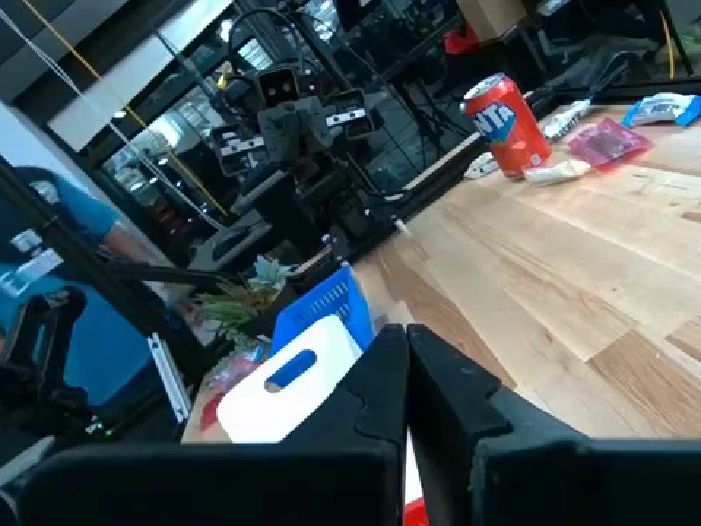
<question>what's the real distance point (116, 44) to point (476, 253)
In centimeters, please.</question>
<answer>381.0 cm</answer>
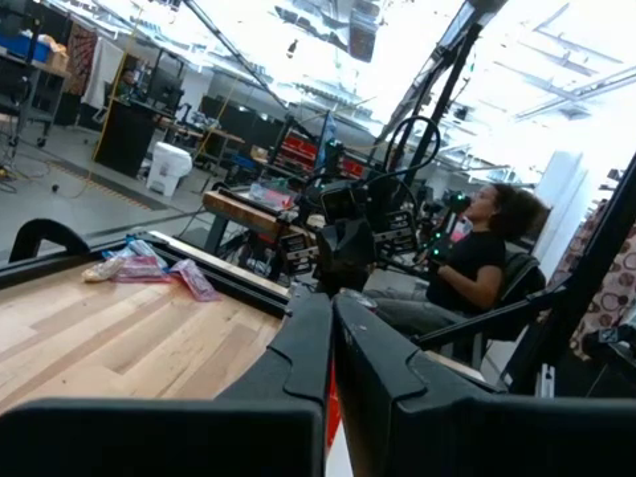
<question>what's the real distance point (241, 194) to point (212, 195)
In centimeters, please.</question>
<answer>29.5 cm</answer>
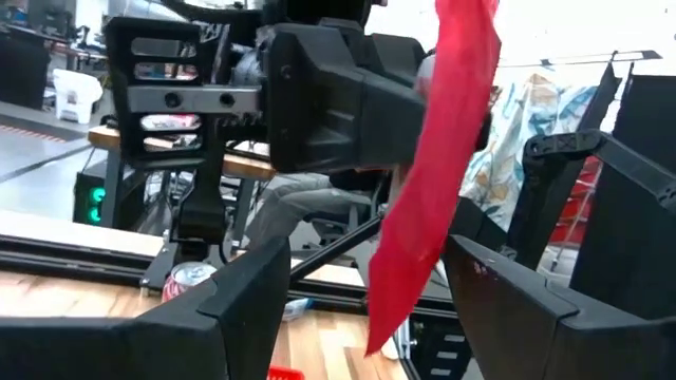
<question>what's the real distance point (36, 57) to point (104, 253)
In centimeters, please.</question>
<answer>543.1 cm</answer>
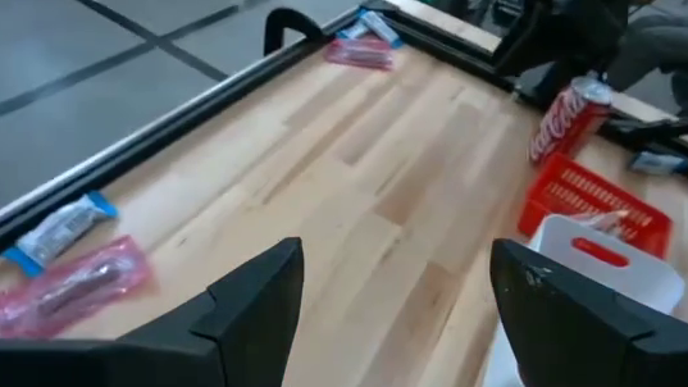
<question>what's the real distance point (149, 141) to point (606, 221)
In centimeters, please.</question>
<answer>53.7 cm</answer>
